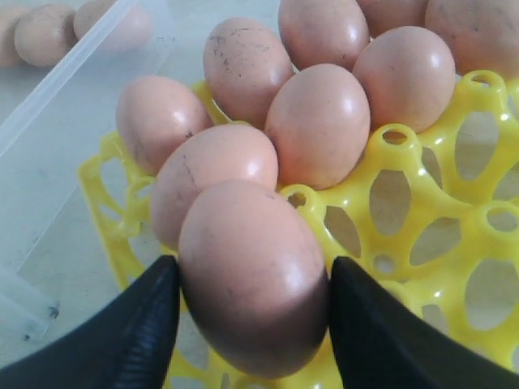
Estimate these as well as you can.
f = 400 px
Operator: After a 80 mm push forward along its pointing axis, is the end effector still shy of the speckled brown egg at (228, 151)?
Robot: no
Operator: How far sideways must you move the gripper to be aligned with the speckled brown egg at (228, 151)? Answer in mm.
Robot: 10 to the left
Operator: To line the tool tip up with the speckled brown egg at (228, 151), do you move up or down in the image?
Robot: up
